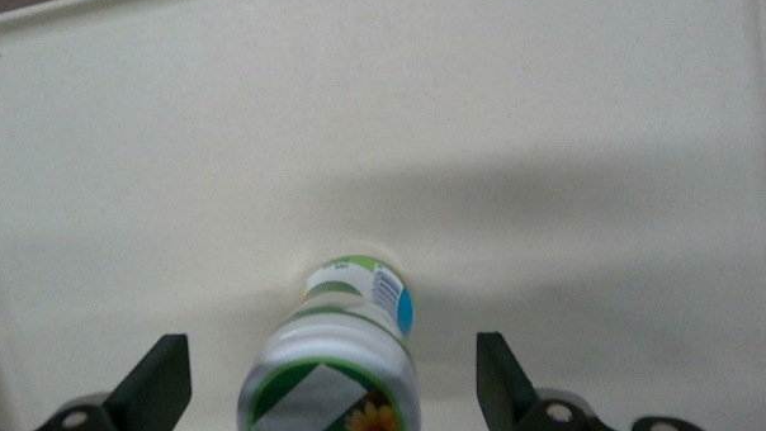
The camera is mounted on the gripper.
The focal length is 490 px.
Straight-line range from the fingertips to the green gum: 2 centimeters.
